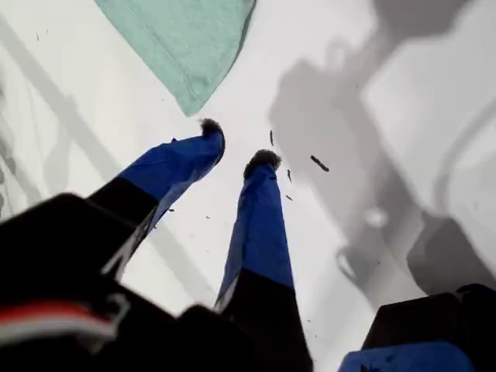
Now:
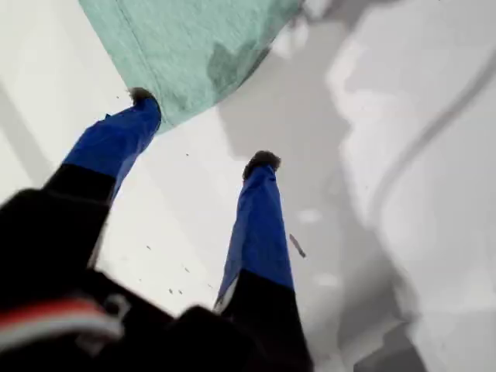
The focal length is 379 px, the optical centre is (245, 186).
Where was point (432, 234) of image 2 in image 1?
[433, 88]
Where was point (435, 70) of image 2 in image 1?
out of view
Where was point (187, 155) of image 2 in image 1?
[221, 109]
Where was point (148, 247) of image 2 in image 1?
[207, 212]
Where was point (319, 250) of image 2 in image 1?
[343, 150]
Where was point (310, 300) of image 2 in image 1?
[350, 207]
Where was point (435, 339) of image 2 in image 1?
[478, 201]
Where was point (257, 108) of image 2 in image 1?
[263, 42]
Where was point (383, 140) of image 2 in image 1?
[363, 22]
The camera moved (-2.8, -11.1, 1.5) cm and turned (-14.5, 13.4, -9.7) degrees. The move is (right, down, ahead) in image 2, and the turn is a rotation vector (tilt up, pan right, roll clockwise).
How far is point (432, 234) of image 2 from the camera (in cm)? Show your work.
Same point in image 1: (433, 88)
Lens distortion: small
Without the rotation = (433, 88) rotated by (14.5, -13.4, 9.7) degrees = (365, 18)
Disparity in y = 18 - 234 = -216 px
Pixels from centre = 18 - 186 = -168 px
Depth = (focal length · move down - pixels from centre · move ahead) / disparity = (379 · (-11.1) - (-168) · 1.5) / (-216) = (-4206.9 - (-252)) / (-216) = -3954.9 / (-216) = 18.3 cm
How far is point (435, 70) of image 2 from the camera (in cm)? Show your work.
Same point in image 1: out of view, so can't triangulate
Depth ≈ 15.9 cm
